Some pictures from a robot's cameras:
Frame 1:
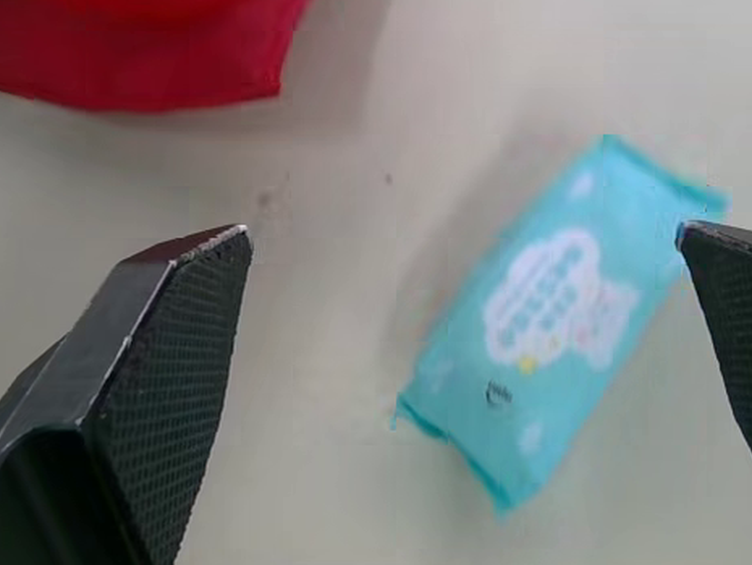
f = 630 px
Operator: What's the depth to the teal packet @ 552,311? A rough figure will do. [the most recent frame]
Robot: about 0.16 m
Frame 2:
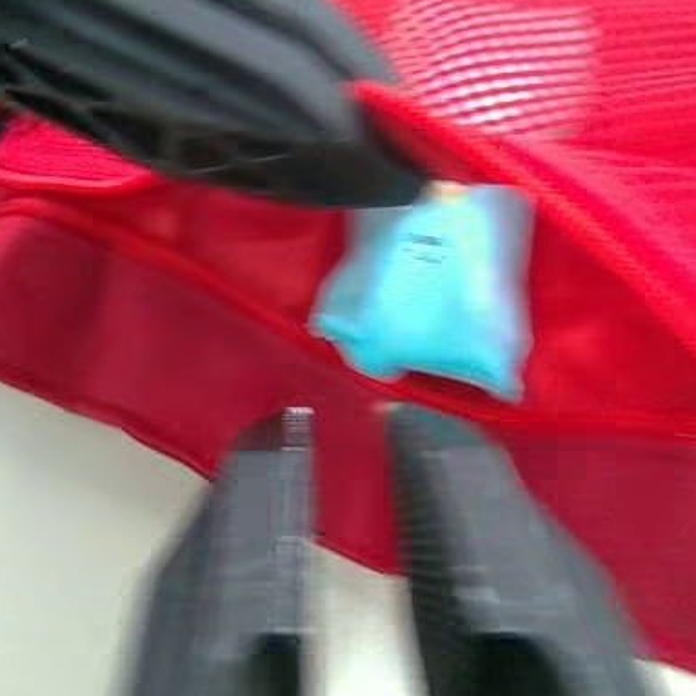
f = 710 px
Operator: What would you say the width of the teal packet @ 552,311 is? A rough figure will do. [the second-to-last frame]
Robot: about 0.05 m
